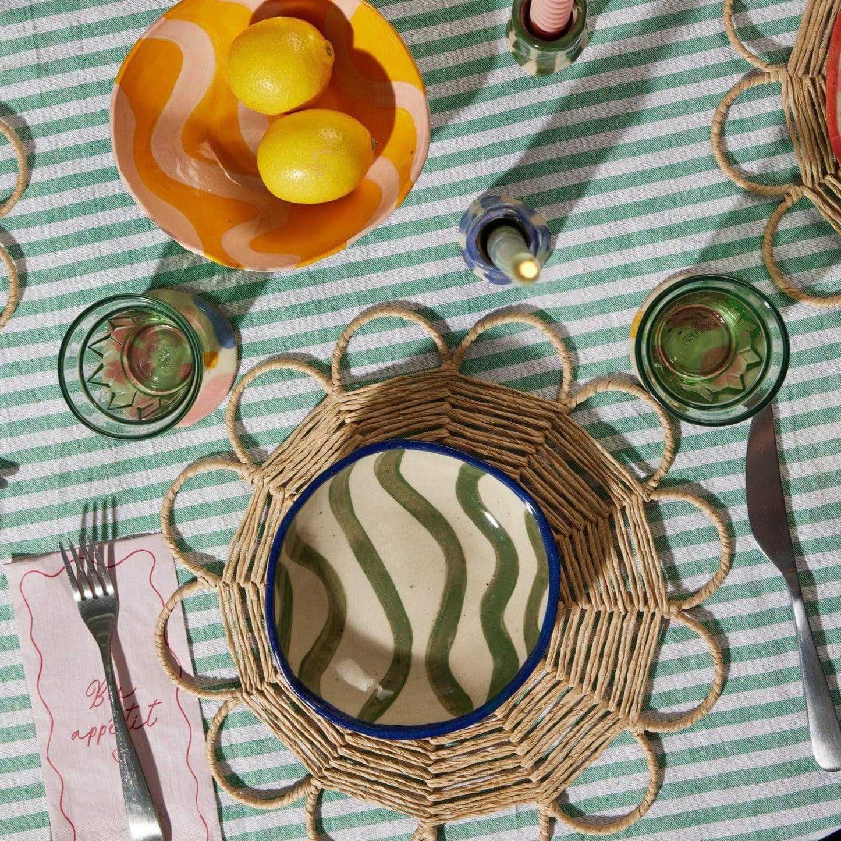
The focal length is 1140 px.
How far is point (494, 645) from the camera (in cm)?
67.4
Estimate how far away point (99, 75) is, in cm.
71.2
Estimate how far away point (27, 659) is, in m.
0.709
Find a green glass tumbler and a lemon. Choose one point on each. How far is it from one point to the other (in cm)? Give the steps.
Green glass tumbler: pixel (710, 349), depth ≈ 67.7 cm
Lemon: pixel (315, 156), depth ≈ 61.6 cm
Gap across the image ≈ 25.1 cm
Depth gap = 67.7 − 61.6 = 6.1 cm
Straight-line distance = √(gap across the image² + depth gap²) = √(25.1² + 6.1²) = 25.8 cm
